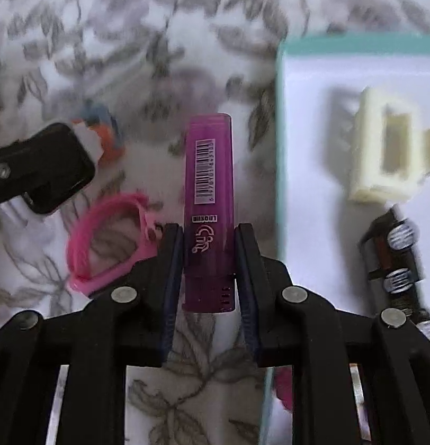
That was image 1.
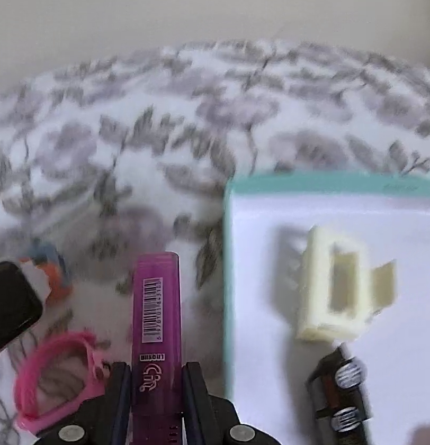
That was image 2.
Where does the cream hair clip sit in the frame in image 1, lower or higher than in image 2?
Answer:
Higher
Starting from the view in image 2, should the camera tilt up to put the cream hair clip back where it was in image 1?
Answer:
No
